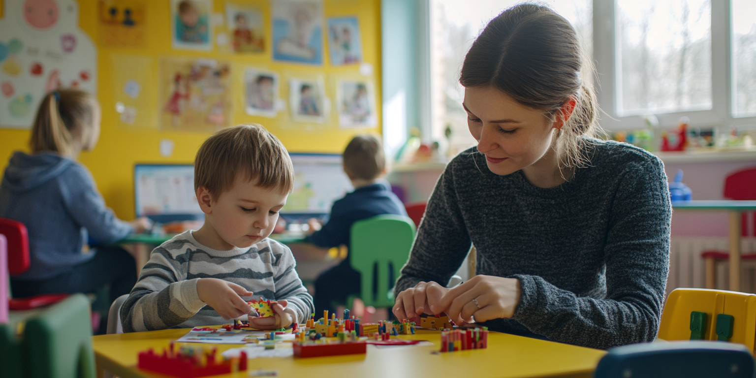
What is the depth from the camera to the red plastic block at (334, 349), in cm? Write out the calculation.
Edges: (293, 349), (366, 348)
Real size across the line of sight ~ 9.3 cm
Apparent size = sqrt((366 - 293)**2 + (349 - 348)**2) = 73 px
Focal length ~ 600 px
Distance from the camera = focal length * real size / apparent size = 600 * 9.3 / 73 = 76.4 cm
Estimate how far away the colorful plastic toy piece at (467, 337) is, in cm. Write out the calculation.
Edges: (441, 340), (487, 338)
Real size across the line of sight ~ 6.3 cm
Apparent size = sqrt((487 - 441)**2 + (340 - 338)**2) = 46 px
Distance from the camera = focal length * real size / apparent size = 600 * 6.3 / 46 = 82.2 cm
